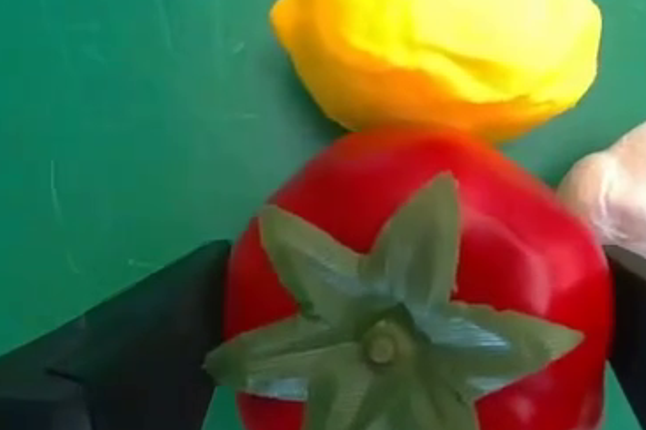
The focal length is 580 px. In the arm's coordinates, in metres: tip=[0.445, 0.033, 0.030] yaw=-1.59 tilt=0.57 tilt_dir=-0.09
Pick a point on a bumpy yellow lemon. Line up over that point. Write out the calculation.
Bumpy yellow lemon: pixel (442, 18)
Where the gripper would land: (420, 268)
Gap right in the picture ≈ 0.003 m
Gap up in the picture ≈ 0.045 m
Picture right, in the arm's axes = (cos(yaw), sin(yaw)) = (cos(-1.59), sin(-1.59)) = (-0.019, -1.000)
Picture up, in the arm's axes = (-sin(yaw), cos(yaw)) = (1.000, -0.019)
Move = gap right * picture right + gap up * picture up = 0.003 * (-0.019, -1.000) + 0.045 * (1.000, -0.019) = (0.045, -0.004) m
Target = tip + move = (0.445, 0.033) + (0.045, -0.004) = (0.490, 0.029) m
Distance to move = sqrt(0.045^2 + (-0.004)^2) = 0.045 m
Lined up before the move (within 0.02 m)? 0.045 >= 0.02, so no
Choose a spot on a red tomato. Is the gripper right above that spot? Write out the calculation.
Red tomato: pixel (413, 318)
Where the gripper would land: (420, 268)
Gap right in the picture ≈ -0.006 m
Gap up in the picture ≈ -0.008 m
Picture right, in the arm's axes = (cos(yaw), sin(yaw)) = (cos(-1.59), sin(-1.59)) = (-0.019, -1.000)
Picture up, in the arm's axes = (-sin(yaw), cos(yaw)) = (1.000, -0.019)
Move = gap right * picture right + gap up * picture up = -0.006 * (-0.019, -1.000) + (-0.008) * (1.000, -0.019) = (-0.008, 0.006) m
Target = tip + move = (0.445, 0.033) + (-0.008, 0.006) = (0.437, 0.039) m
Distance to move = sqrt((-0.008)^2 + 0.006^2) = 0.010 m
Lined up (within 0.02 m)? 0.010 < 0.02, so yes
